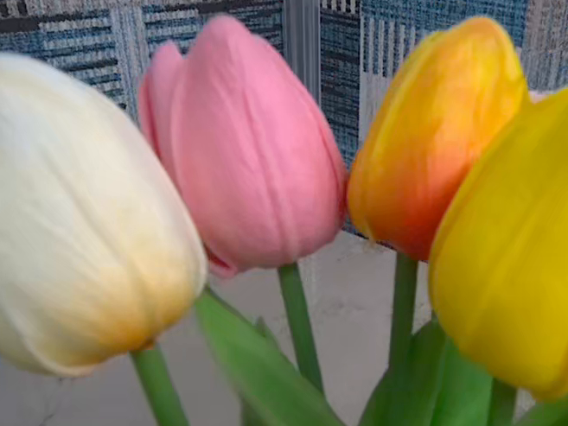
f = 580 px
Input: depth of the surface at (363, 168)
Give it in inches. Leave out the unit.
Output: 4.7
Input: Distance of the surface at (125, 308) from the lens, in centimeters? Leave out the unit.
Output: 9.6
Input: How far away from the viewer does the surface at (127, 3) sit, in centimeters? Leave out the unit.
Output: 66.0
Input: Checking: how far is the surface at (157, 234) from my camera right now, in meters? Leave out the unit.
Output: 0.098
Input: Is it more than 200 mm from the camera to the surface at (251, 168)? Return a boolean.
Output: False
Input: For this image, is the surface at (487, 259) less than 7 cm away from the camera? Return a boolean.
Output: False
